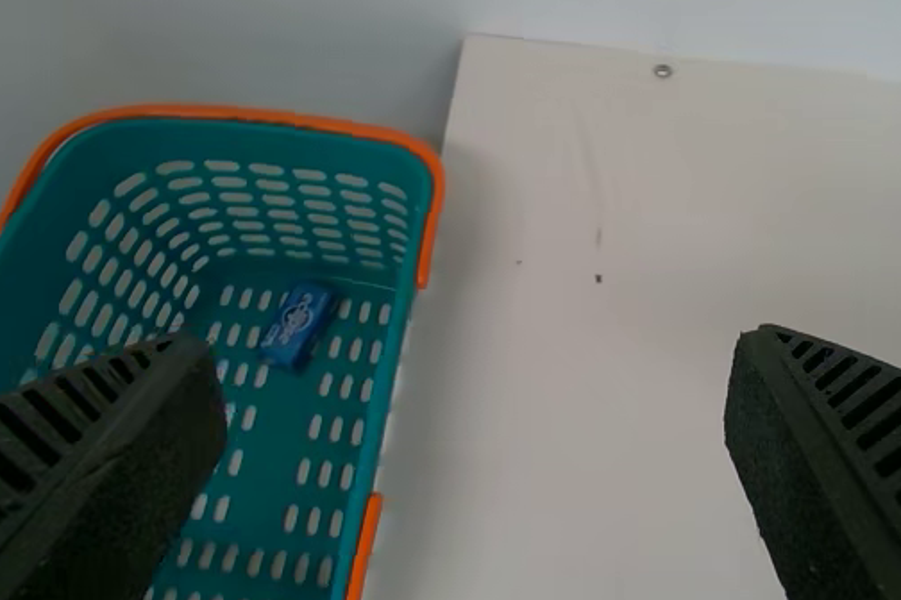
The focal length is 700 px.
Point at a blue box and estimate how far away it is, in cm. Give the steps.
Position in the image: (303, 327)
Opposite edges: (276, 365), (318, 286)
Size in the image = √((318 − 276)² + (365 − 286)²) = 89 px
Actual size ≈ 7.8 cm
Distance from the camera = focal length × actual size ÷ size in the image = 700 × 7.8 ÷ 89 = 61.3 cm
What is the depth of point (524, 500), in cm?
42.7
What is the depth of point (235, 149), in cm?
51.9
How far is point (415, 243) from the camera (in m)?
0.43
